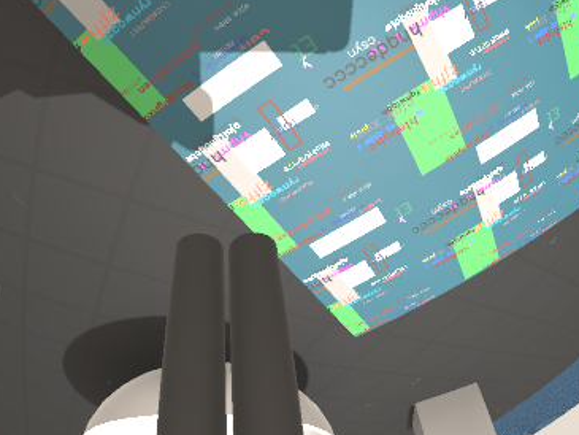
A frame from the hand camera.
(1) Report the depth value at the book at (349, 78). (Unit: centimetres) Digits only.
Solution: 10.4
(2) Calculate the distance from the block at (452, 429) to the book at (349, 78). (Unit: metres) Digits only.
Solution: 0.271
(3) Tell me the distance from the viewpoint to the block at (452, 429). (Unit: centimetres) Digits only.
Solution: 25.7
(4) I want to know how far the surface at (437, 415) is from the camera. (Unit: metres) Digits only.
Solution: 0.269
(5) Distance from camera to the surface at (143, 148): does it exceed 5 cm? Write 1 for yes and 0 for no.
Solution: 1
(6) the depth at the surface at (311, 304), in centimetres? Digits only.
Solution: 18.1
